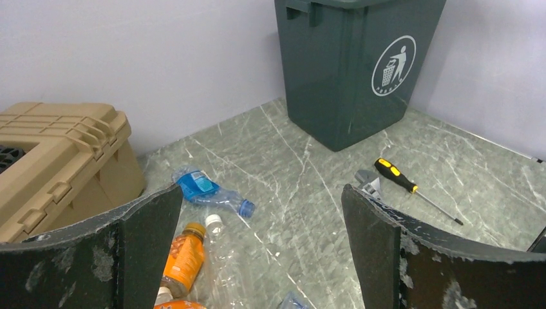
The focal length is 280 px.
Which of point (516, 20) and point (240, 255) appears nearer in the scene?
point (240, 255)

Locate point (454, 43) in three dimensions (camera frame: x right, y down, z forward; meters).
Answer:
(0.460, -0.284, 0.693)

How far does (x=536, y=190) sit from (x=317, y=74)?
0.50 metres

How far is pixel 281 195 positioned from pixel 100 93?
458 millimetres

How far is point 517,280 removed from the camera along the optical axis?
0.05m

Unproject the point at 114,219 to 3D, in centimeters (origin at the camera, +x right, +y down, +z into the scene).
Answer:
(-5.2, 2.1, 9.1)

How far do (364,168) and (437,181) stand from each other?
0.15 metres

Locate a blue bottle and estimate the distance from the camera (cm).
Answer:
(203, 190), 57.3 cm

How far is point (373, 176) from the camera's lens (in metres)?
0.59

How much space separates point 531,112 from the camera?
63.0cm

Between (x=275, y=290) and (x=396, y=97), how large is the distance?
1.689 ft

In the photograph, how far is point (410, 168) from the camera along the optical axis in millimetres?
622

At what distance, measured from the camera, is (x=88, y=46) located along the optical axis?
1.826ft

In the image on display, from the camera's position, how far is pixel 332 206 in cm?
55.8

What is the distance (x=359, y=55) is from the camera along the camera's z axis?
20.13 inches

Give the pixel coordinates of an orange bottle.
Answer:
(187, 257)

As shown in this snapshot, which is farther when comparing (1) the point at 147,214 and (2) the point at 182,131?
(2) the point at 182,131

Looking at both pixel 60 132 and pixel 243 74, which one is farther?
pixel 243 74

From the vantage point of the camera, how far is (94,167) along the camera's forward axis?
0.45 m
